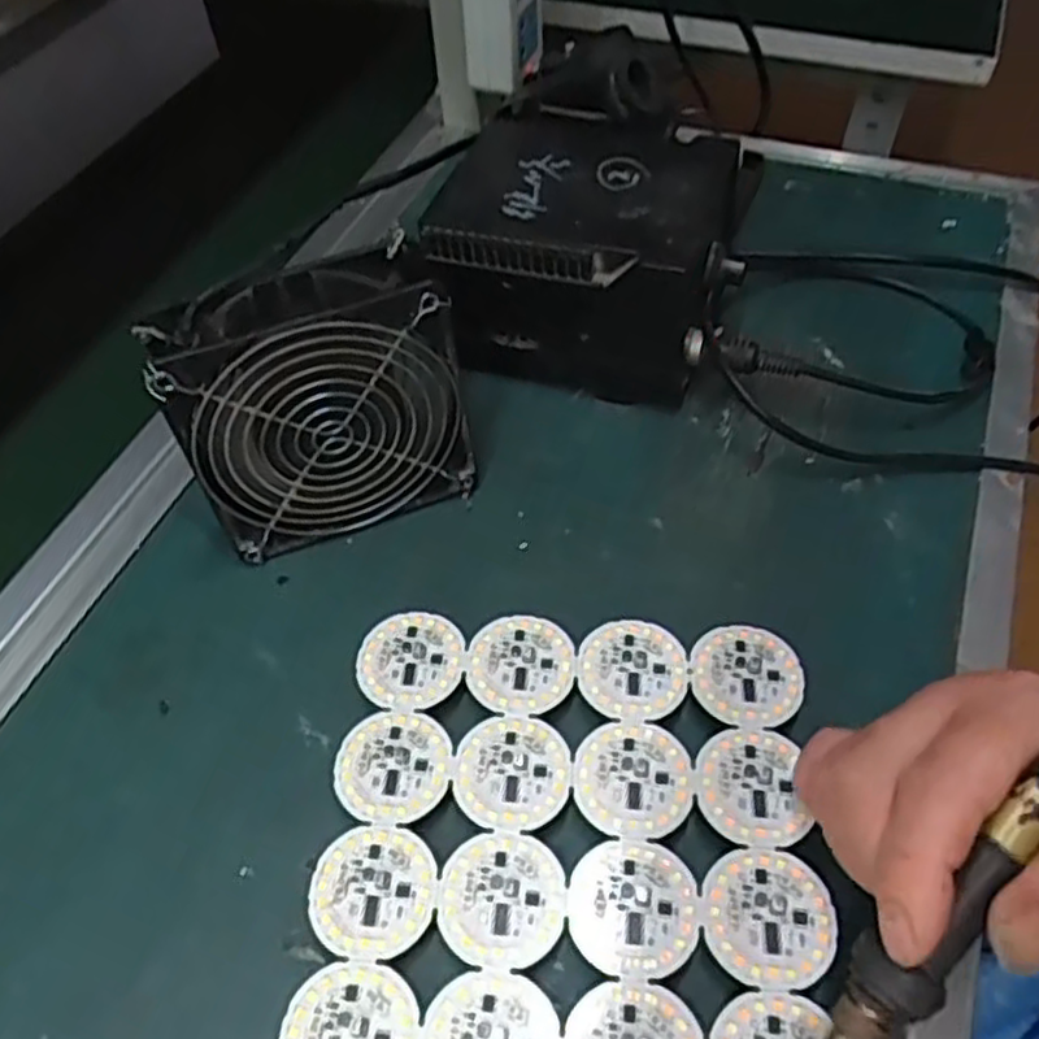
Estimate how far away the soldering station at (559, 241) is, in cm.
46.4
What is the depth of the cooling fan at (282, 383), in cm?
38.8
